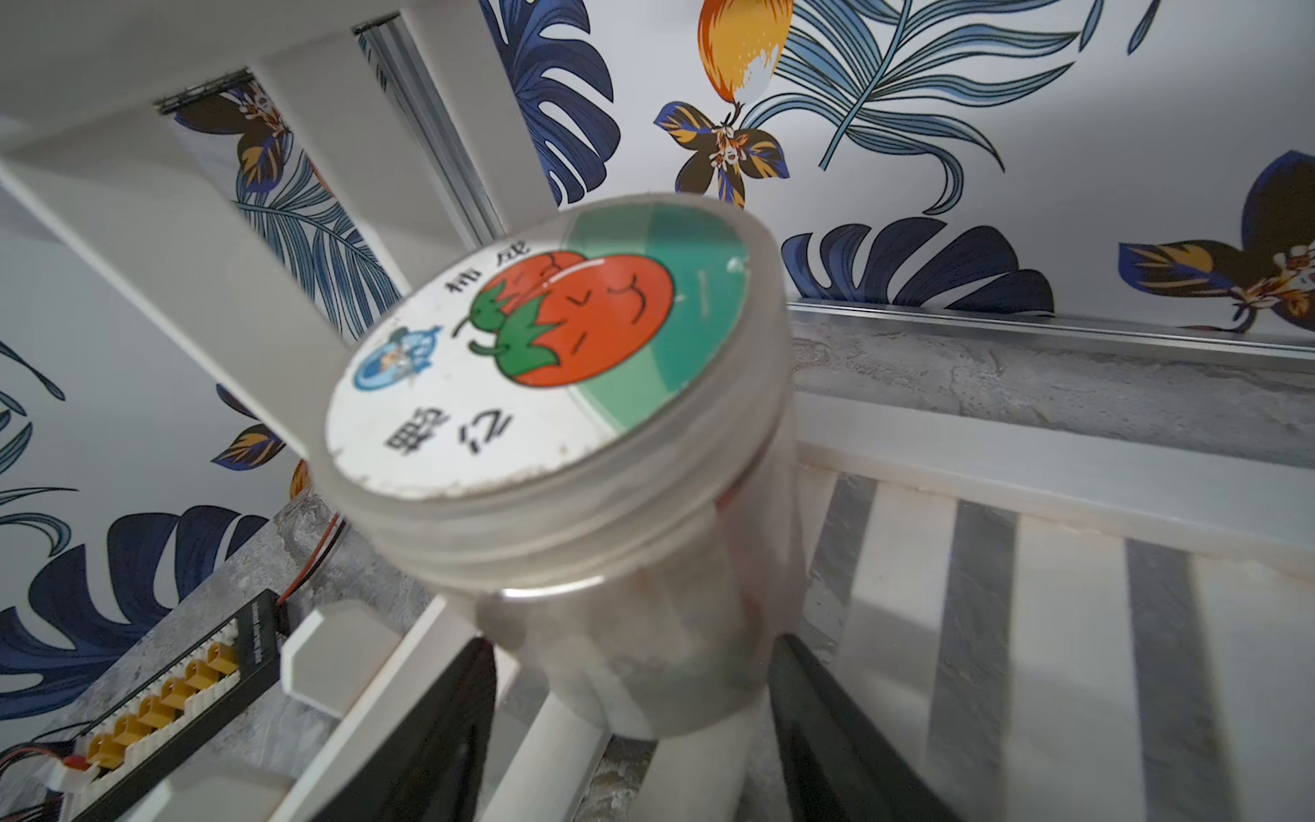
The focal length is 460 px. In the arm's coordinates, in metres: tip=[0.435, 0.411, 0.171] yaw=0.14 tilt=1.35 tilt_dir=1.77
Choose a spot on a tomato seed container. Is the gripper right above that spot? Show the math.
Tomato seed container: at (555, 457)
Spot straight below the gripper: (639, 664)
Offset right in the image ≈ 0.005 m, after correcting for the viewing angle (in raw pixels, the point is left of the landing spot)
Offset up in the image ≈ -0.001 m
Image right, in the arm's axes = (cos(yaw), sin(yaw)) = (cos(0.14), sin(0.14)) = (0.990, 0.140)
Image up, in the arm's axes = (-sin(yaw), cos(yaw)) = (-0.140, 0.990)
Move = offset right · image right + offset up · image up = 0.005 · (0.990, 0.140) + (-0.001) · (-0.140, 0.990) = (0.005, 0.000) m
Target = tip + move = (0.435, 0.411) + (0.005, 0.000) = (0.440, 0.411) m
Length of the move = √(0.005² + 0.000²) = 0.005 m
Lined up (within 0.02 m)? 0.005 < 0.02, so yes
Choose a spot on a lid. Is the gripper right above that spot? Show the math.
Lid: at (536, 352)
Spot straight below the gripper: (639, 664)
Offset right in the image ≈ 0.000 m
Offset up in the image ≈ 0.020 m
Image right, in the arm's axes = (cos(yaw), sin(yaw)) = (cos(0.14), sin(0.14)) = (0.990, 0.140)
Image up, in the arm's axes = (-sin(yaw), cos(yaw)) = (-0.140, 0.990)
Move = offset right · image right + offset up · image up = 0.000 · (0.990, 0.140) + 0.020 · (-0.140, 0.990) = (-0.003, 0.020) m
Target = tip + move = (0.435, 0.411) + (-0.003, 0.020) = (0.432, 0.431) m
Length of the move = √((-0.003)² + 0.020²) = 0.02022 m
Lined up (within 0.02 m)? 0.02022 ≥ 0.02, so no
